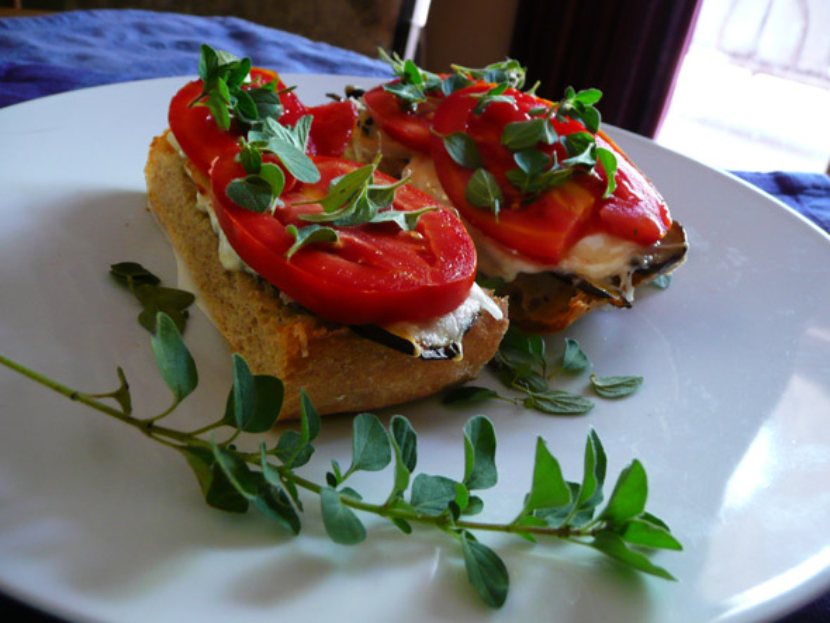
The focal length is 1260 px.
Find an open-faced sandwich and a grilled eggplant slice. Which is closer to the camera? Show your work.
Open-faced sandwich: at (314, 246), depth ≈ 28.5 cm
Grilled eggplant slice: at (584, 294), depth ≈ 34.1 cm
Comparison: 28.5 < 34.1
Closer: open-faced sandwich
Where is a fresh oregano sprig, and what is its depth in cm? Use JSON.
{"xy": [539, 374], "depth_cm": 32.7}
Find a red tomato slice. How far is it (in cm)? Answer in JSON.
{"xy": [358, 255], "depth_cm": 28.6}
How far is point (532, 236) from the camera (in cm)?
33.4
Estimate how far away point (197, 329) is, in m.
0.326
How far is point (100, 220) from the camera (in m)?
0.355
